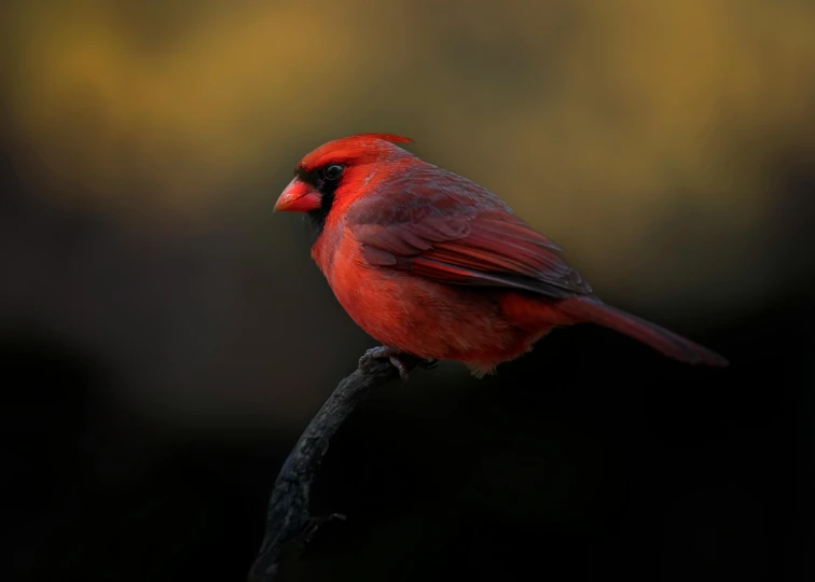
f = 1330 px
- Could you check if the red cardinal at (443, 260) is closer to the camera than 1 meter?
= yes
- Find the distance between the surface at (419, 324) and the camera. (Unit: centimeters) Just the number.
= 54.4
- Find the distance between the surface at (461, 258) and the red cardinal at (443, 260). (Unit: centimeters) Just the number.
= 0.9
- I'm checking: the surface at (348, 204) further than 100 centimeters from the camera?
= no
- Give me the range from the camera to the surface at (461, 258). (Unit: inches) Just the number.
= 21.4
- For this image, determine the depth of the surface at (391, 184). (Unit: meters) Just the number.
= 0.571
